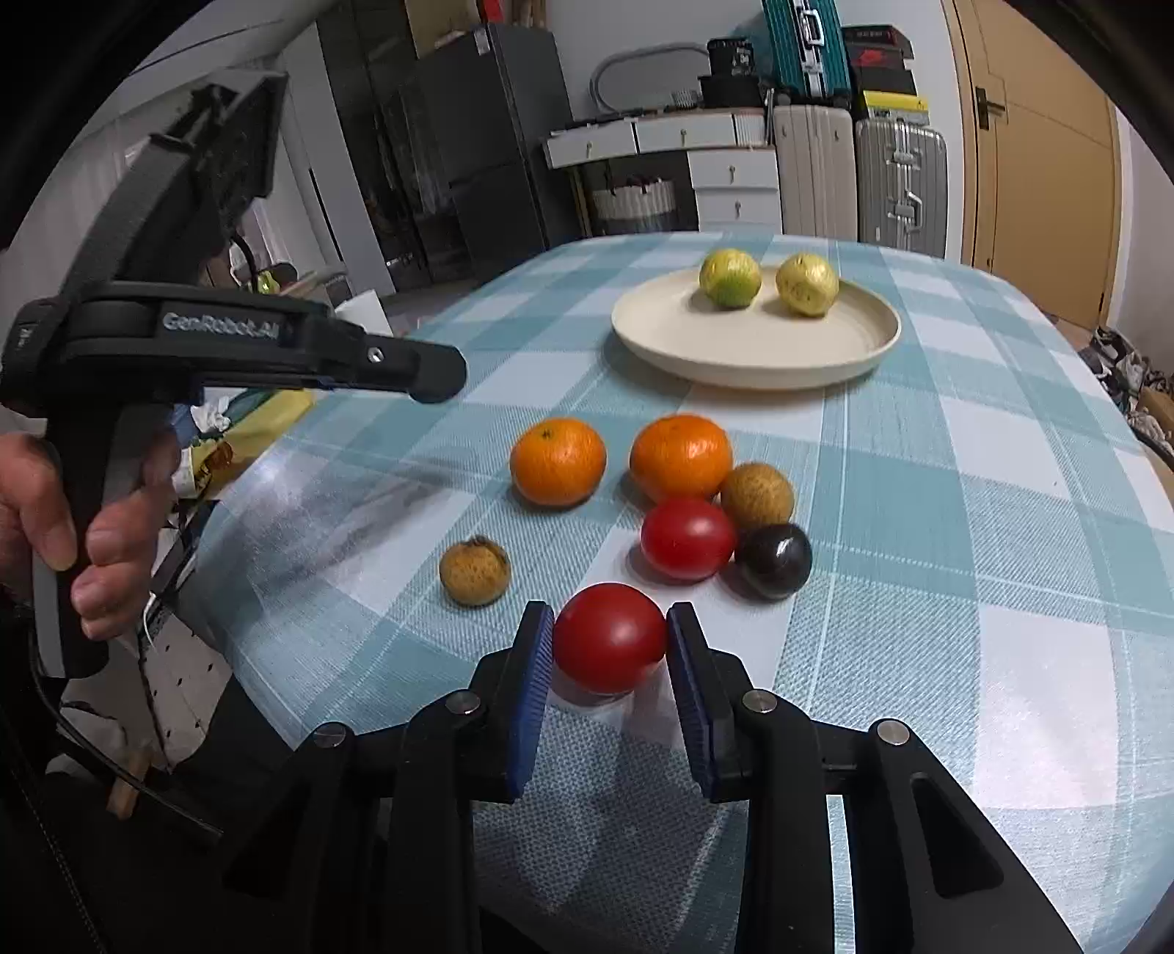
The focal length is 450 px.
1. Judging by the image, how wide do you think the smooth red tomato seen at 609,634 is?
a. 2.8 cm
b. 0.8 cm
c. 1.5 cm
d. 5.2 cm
a
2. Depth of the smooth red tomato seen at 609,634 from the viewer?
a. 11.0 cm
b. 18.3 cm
a
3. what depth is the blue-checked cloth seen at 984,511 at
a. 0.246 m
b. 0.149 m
b
